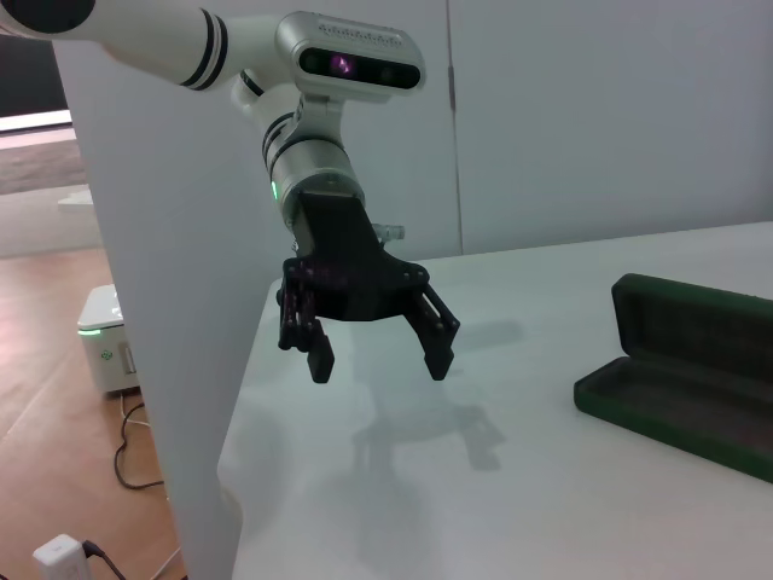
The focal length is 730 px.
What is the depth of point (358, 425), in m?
0.497
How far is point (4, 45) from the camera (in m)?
3.222
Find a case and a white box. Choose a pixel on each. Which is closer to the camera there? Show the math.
Case: at (695, 364), depth ≈ 50.8 cm
White box: at (110, 351), depth ≈ 211.0 cm
Compare the depths: 50.8 < 211.0
Closer to the camera: case
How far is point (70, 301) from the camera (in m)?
2.841
